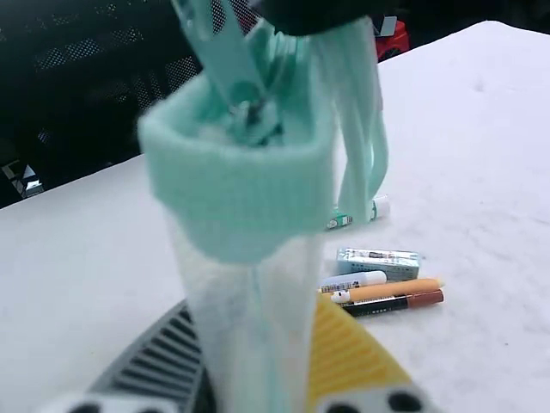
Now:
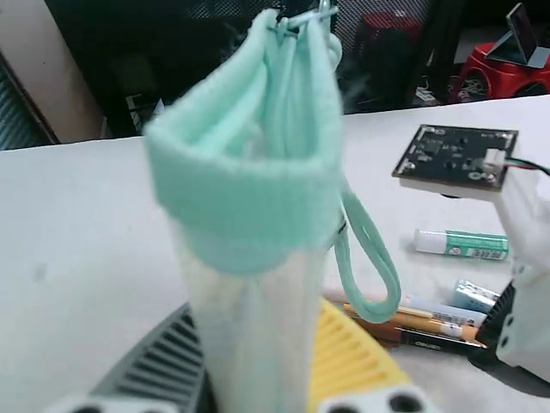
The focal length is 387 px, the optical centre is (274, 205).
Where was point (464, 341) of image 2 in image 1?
[354, 303]
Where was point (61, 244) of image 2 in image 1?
out of view
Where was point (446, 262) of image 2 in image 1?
[328, 237]
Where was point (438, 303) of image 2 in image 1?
[328, 276]
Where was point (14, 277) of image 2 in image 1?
out of view
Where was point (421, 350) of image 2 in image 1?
hidden
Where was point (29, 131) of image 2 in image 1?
out of view
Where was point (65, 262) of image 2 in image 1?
out of view
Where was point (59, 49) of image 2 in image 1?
out of view
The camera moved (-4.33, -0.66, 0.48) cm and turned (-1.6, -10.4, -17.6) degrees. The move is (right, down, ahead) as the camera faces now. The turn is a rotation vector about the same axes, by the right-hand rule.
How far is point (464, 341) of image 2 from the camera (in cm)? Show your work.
Same point in image 1: (354, 303)
Lens distortion: small
Without the rotation = (354, 303) rotated by (1.6, 10.4, 17.6) degrees = (395, 327)
Shift in x = 395 - 464 = -69 px
Pixels from centre = 395 - 274 = 121 px
Depth = (focal length × move right - pixels from centre × move ahead) / shift = (387 × (-4.33) - 121 × 0.48) / (-69) = (-1675.71 - 58.08) / (-69) = -1733.79 / (-69) = 25.1 cm
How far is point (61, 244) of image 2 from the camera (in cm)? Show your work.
Same point in image 1: out of view, so can't triangulate
Estimated depth ≈ 34.5 cm
